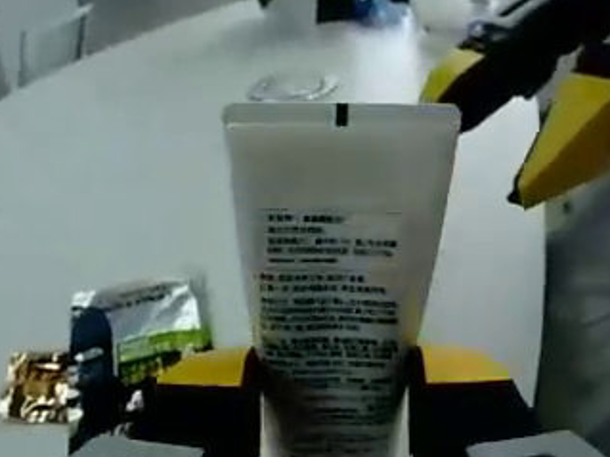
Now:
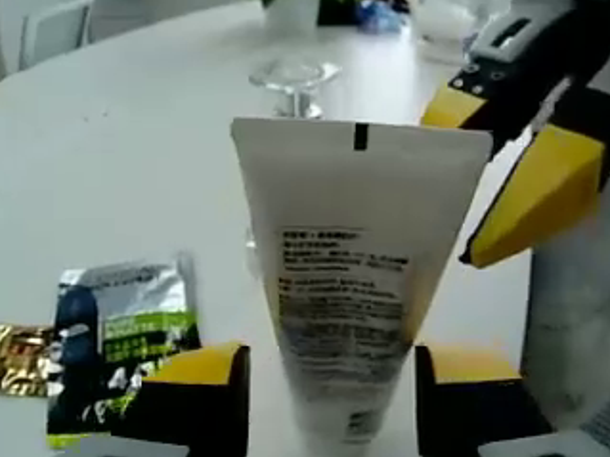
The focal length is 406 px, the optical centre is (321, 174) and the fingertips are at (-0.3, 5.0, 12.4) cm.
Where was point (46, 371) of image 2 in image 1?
[65, 397]
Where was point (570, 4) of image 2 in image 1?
out of view
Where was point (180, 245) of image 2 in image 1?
[189, 260]
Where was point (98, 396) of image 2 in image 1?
[117, 420]
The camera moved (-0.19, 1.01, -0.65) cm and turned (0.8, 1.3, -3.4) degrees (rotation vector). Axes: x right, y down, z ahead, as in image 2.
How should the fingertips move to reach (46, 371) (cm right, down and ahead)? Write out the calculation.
Match in image 1: (65, 397)
Lens distortion: too large to triangulate
Estimated depth ≈ 20.5 cm
Right of the camera ≈ -18.7 cm
Down from the camera ≈ 13.5 cm
Offset = (right, down, depth) - fingertips = (-18.7, 13.5, 20.5) - (-0.3, 5.0, 12.4) = (-18.4, 8.5, 8.1) cm
Would closing now pinch that exact spot? no
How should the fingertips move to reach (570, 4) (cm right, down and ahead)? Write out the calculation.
Match in image 1: out of view, so can't triangulate
Estimated depth ≈ 13.9 cm
Right of the camera ≈ 10.7 cm
Down from the camera ≈ -7.3 cm
Offset = (right, down, depth) - fingertips = (10.7, -7.3, 13.9) - (-0.3, 5.0, 12.4) = (11.0, -12.3, 1.5) cm
Would closing now pinch that exact spot? no
